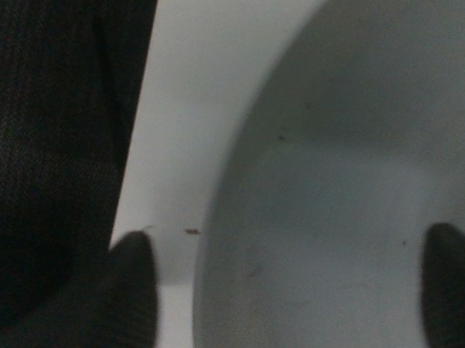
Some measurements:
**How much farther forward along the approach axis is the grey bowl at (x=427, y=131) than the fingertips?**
approximately 3.3 cm

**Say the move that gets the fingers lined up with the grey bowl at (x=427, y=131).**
right: 3.6 cm and up: 1.8 cm

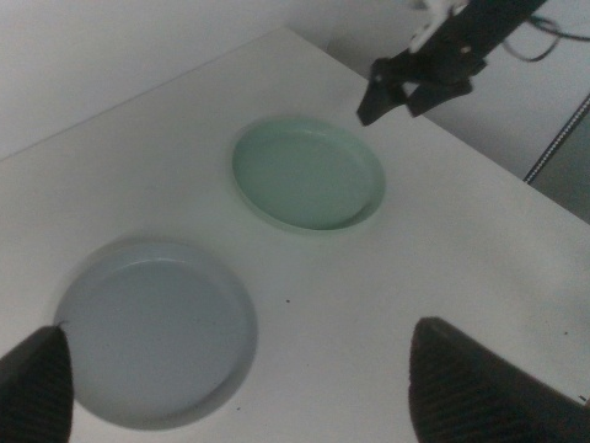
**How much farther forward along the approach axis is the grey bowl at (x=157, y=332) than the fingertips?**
approximately 35.2 cm

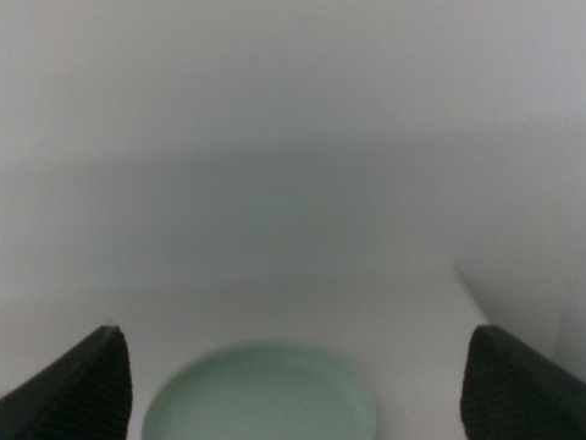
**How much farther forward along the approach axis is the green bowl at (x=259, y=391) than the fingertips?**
approximately 32.2 cm

